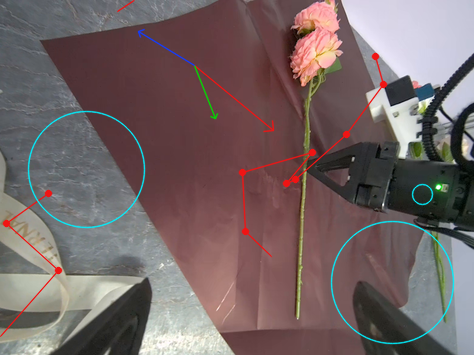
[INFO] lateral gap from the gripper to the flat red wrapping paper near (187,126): Left by 0.066 meters.
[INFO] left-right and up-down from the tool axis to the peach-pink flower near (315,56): Right by 0.104 meters / up by 0.103 meters.
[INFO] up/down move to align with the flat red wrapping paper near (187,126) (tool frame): Up by 0.032 meters.
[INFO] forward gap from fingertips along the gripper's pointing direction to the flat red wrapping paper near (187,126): 0.178 meters.
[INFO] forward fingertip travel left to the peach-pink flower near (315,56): 0.279 meters.
